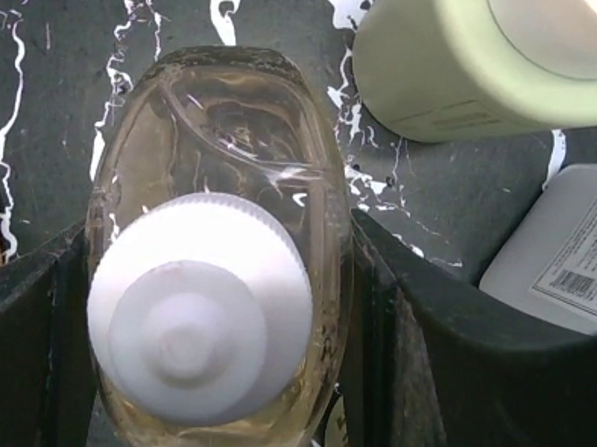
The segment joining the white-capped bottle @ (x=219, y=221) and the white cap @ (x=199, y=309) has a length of 0.013 meters.
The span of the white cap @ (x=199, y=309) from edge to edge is 0.033 meters.
